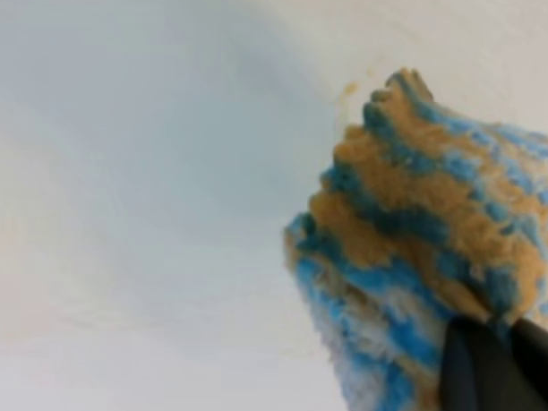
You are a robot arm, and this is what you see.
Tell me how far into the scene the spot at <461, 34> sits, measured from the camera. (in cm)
Around 21.7 centimetres

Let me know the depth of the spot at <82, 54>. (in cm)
Around 20.5 centimetres

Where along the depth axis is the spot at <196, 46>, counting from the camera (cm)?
Around 20.5 centimetres

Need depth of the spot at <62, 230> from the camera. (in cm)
Around 21.8 centimetres

